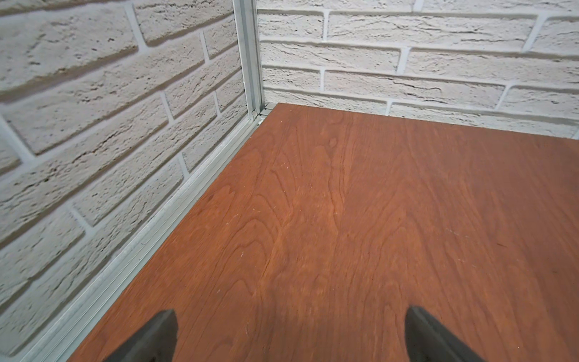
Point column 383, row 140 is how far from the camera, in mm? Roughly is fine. 416
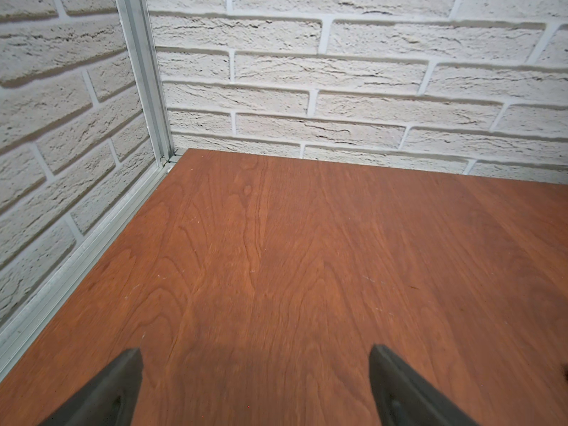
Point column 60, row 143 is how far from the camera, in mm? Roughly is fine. 257
